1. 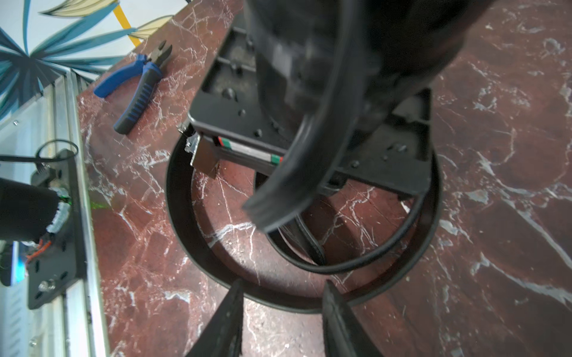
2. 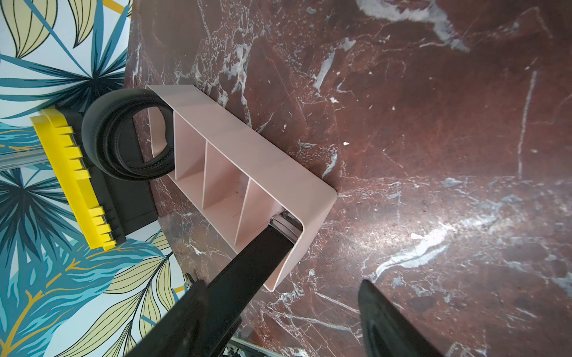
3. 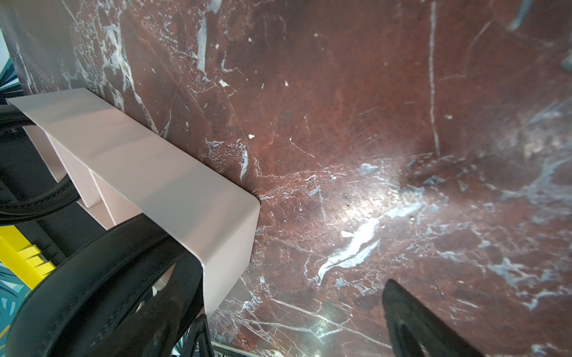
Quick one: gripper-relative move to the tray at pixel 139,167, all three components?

5.0 in to the left; 0.5 in up; 3.9 in forward

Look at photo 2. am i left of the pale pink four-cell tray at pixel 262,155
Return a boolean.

false

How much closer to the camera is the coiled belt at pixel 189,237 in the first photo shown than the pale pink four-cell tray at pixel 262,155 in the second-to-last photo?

1.3 in

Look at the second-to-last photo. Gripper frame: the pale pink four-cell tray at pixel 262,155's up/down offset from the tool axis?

0.2 in up

